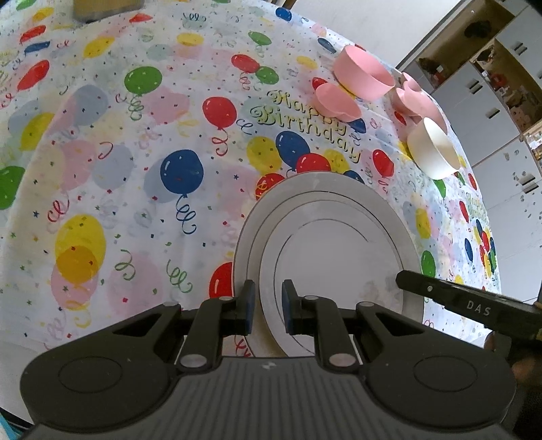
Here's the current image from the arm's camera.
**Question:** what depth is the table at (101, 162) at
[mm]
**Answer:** 183 millimetres

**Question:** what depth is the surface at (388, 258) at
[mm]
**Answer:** 222 millimetres

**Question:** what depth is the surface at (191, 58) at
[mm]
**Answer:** 267 millimetres

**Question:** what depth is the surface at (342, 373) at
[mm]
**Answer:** 55 millimetres

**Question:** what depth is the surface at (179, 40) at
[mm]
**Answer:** 273 millimetres

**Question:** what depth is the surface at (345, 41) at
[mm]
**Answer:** 485 millimetres

